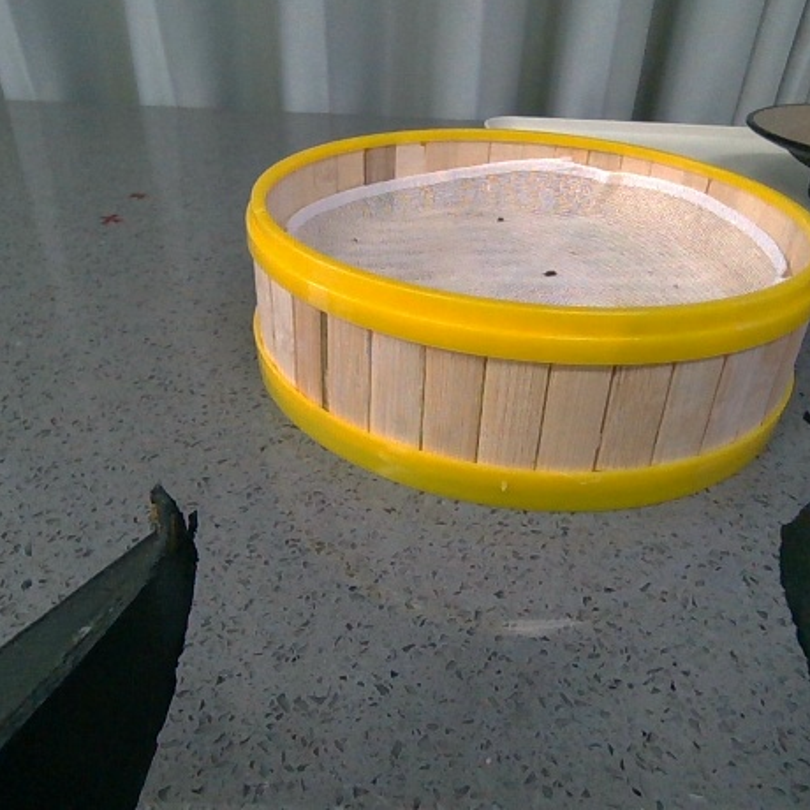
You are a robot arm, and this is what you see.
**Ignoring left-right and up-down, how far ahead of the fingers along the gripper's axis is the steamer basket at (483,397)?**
~9.5cm

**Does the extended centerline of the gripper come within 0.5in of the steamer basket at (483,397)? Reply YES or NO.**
NO

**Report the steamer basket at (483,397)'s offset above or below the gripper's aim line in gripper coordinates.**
down by 3.0cm

